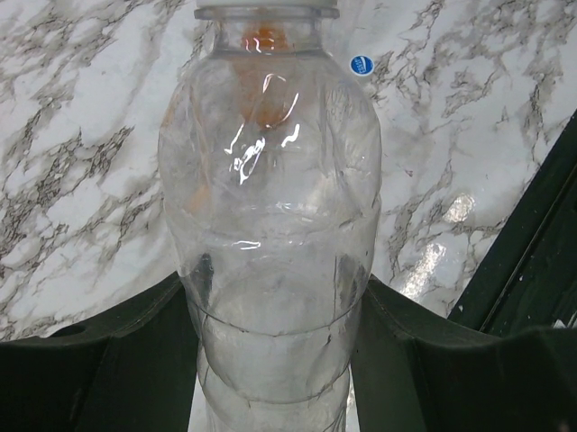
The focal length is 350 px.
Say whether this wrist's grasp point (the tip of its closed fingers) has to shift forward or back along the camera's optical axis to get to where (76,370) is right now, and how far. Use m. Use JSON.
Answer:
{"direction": "back", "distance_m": 0.095}

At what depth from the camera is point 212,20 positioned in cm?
42.0

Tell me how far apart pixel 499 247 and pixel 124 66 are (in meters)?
0.45

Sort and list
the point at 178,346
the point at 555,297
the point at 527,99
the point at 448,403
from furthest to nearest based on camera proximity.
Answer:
the point at 527,99, the point at 555,297, the point at 178,346, the point at 448,403

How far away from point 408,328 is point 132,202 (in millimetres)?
343

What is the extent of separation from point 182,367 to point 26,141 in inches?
15.29

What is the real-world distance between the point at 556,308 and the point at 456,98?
241 millimetres

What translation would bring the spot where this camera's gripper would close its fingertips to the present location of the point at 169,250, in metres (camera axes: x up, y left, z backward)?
(-0.011, 0.113, -0.197)

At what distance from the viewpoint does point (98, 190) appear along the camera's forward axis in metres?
0.36

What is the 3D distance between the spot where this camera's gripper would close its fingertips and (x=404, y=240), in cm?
23.6

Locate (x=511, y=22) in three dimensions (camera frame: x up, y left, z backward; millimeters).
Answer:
(243, -270, -427)

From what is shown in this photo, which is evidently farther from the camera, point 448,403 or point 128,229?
point 128,229

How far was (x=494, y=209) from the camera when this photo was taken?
36.3 cm

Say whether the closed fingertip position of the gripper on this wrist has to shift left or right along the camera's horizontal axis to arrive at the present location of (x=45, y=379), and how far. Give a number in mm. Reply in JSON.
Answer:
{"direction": "left", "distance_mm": 29}

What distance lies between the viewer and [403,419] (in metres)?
0.07

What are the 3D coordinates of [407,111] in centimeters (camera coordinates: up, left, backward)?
(12.2, -12.9, -39.2)

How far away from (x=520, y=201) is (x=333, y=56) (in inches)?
10.27

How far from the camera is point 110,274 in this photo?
1.113ft

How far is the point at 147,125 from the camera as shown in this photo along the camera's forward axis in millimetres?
382

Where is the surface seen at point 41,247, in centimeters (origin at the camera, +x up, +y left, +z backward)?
(-2.6, 24.6, -34.5)

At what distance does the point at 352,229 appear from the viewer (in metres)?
0.36

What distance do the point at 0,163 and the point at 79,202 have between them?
0.10 meters

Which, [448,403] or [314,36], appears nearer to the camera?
[448,403]

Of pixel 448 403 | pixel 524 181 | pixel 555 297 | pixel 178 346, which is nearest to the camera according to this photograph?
pixel 448 403

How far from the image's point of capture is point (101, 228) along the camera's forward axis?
35.1 cm

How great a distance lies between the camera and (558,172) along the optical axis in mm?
377

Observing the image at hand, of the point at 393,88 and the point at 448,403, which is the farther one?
the point at 393,88
